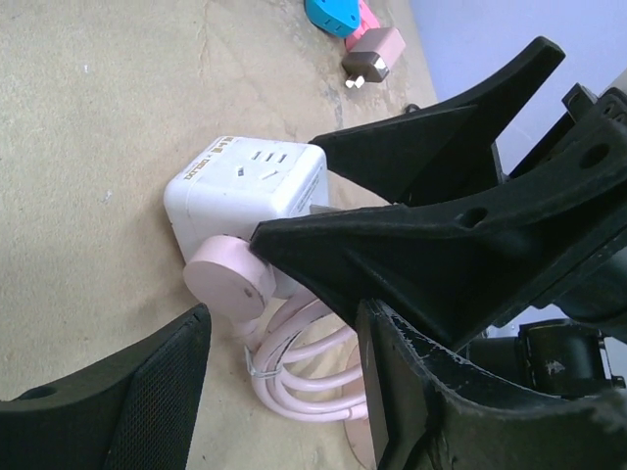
point <544, 289> distance to camera: 12.0 cm
measured depth of point <492, 342>: 46.3 cm
farther from lens, point <528, 109> or point <357, 330>: point <528, 109>
point <168, 237> vs point <327, 258> nearer camera: point <327, 258>
depth reading for point <610, 88>: 15.3 cm
